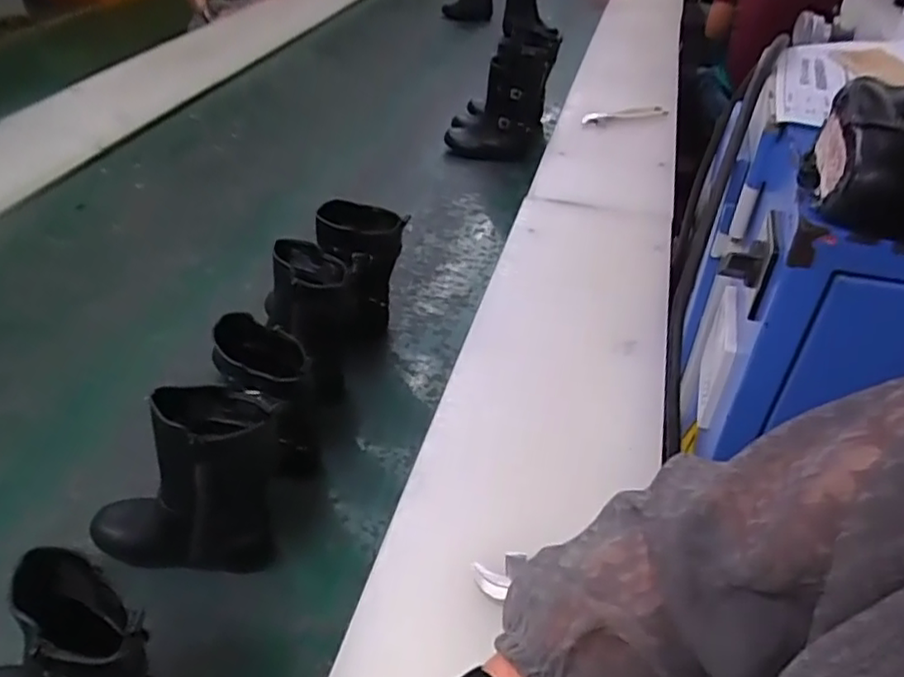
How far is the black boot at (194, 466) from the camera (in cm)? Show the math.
Edge pixels: (89, 527), (271, 525)
True size ≈ 16.4 cm
Apparent size = √((271 − 89)² + (527 − 525)²) = 182 px
Focal length ≈ 660 px
Distance = focal length × true size ÷ apparent size = 660 × 16.4 ÷ 182 = 59.5 cm
